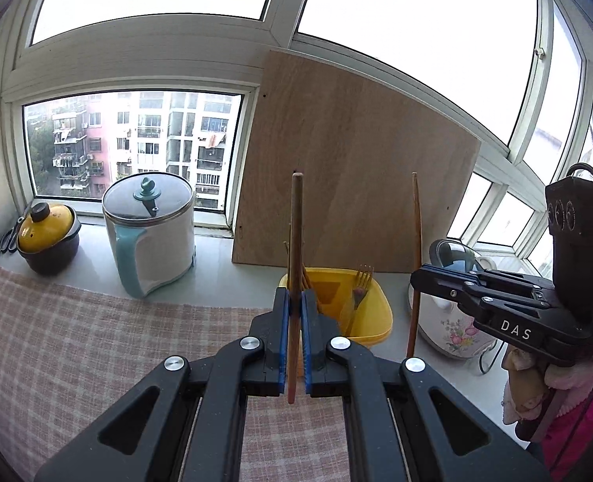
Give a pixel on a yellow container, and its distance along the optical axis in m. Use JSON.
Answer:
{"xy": [383, 320], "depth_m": 0.296}

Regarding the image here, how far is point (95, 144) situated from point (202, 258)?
38.7 centimetres

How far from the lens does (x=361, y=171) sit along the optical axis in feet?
1.449

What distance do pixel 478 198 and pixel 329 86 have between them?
0.759 metres

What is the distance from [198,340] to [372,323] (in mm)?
262

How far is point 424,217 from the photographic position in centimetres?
53.4

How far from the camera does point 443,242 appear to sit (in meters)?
0.491

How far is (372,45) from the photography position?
38.4 centimetres

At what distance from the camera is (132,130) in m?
0.400

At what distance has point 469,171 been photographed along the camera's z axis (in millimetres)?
492

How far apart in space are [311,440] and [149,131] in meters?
0.634

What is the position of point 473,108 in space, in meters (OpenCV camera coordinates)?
(0.534, -0.393, 0.501)

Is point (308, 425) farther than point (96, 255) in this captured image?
No

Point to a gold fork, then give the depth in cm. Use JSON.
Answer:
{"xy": [361, 289], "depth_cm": 34.0}

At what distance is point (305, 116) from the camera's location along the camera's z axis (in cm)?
37.1

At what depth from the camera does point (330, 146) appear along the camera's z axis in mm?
406

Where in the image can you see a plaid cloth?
(56, 340)

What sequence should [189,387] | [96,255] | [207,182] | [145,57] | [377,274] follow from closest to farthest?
[189,387], [145,57], [96,255], [207,182], [377,274]

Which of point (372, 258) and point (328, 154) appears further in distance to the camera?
point (372, 258)

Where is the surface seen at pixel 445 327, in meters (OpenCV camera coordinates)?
(0.283, 0.167, 0.378)

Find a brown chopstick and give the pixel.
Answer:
(295, 230)

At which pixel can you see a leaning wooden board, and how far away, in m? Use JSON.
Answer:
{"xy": [351, 163], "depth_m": 0.430}

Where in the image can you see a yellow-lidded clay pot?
(48,238)
